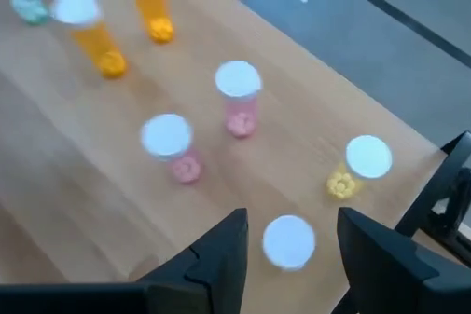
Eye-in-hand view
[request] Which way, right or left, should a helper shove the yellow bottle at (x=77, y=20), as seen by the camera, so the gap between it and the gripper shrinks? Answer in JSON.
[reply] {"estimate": "right"}
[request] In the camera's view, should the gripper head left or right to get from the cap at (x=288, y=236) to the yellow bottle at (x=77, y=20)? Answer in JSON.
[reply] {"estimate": "left"}
